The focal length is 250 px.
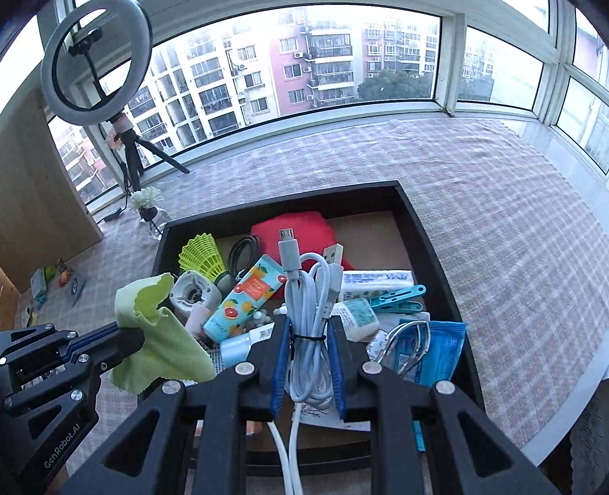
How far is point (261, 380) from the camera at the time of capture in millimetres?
72

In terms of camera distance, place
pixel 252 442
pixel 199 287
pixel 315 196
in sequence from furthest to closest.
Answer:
pixel 315 196 > pixel 199 287 > pixel 252 442

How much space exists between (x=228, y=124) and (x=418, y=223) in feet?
1.54

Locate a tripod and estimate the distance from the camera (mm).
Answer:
(125, 140), 342 mm

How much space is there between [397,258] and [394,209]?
0.07 meters

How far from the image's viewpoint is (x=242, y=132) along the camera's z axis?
52.1cm

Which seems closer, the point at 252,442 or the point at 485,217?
the point at 252,442

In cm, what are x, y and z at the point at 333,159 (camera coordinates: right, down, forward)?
(5.4, -16.8, 44.2)

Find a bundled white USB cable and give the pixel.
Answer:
(308, 295)

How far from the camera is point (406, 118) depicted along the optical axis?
0.53m

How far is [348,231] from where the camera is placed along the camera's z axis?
33.3 centimetres

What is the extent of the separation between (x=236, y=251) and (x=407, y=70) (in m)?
0.62

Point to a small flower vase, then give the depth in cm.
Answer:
[150, 212], 34.0 cm

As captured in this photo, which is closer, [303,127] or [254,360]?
[254,360]

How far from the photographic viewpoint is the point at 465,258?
0.29 meters

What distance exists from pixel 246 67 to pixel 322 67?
0.17m

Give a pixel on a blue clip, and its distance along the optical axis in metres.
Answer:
(399, 299), 0.209 metres

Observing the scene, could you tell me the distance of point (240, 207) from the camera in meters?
0.32

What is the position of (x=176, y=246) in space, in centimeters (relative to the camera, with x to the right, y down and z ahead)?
(-19.4, -0.3, 33.8)

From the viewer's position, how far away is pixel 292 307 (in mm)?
118

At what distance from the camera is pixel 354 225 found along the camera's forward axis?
0.34 m
